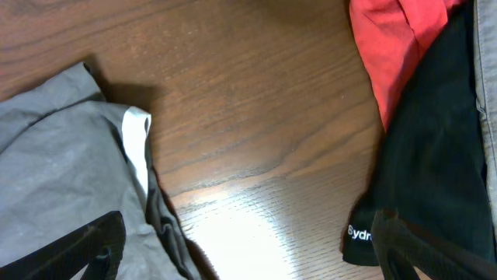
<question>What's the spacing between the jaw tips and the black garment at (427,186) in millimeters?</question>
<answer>227</answer>
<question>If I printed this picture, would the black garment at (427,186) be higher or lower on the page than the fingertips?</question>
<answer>higher</answer>
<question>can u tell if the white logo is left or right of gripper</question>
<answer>right</answer>
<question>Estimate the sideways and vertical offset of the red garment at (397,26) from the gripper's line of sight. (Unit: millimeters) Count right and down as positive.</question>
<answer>[137, -70]</answer>
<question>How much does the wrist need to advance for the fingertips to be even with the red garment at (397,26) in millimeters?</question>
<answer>178</answer>
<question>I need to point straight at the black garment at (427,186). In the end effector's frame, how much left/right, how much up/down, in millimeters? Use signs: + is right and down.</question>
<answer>[173, 70]</answer>
